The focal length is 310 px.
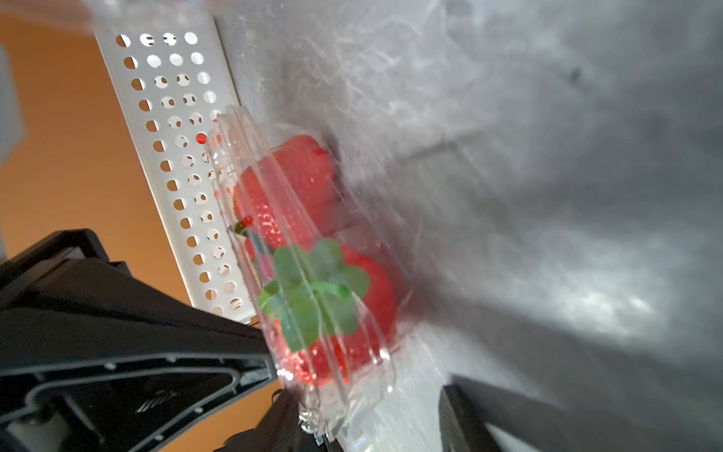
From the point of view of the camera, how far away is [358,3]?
0.256 ft

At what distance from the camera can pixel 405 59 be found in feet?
0.22

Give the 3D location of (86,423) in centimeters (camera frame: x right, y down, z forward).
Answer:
(-9.9, 6.7, 11.3)

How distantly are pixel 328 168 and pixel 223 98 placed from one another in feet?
0.62

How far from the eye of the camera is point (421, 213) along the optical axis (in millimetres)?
81

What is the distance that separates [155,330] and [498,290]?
4.33 inches

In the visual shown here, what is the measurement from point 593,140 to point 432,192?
3.7 cm

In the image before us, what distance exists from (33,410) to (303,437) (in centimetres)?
37.7

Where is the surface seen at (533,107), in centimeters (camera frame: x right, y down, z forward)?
(2.7, -1.7, 4.7)

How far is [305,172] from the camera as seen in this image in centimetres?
11.1

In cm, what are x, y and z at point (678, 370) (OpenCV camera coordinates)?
(4.3, 1.8, 4.0)

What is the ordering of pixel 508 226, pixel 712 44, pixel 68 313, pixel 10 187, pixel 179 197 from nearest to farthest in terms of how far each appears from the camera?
pixel 712 44 < pixel 508 226 < pixel 68 313 < pixel 179 197 < pixel 10 187

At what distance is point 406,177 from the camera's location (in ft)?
0.27

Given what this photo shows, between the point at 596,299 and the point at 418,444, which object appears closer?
the point at 596,299

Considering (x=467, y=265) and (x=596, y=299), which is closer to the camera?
(x=596, y=299)

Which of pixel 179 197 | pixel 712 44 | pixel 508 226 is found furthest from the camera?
pixel 179 197

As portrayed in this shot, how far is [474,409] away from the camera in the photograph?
3.37 inches

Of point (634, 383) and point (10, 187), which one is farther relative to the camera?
point (10, 187)

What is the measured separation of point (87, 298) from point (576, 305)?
0.468 feet

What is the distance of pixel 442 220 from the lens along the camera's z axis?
7.4 centimetres

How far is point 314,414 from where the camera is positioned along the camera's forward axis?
0.09 metres

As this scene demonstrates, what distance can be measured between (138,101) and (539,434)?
0.30 metres

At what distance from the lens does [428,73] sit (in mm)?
64
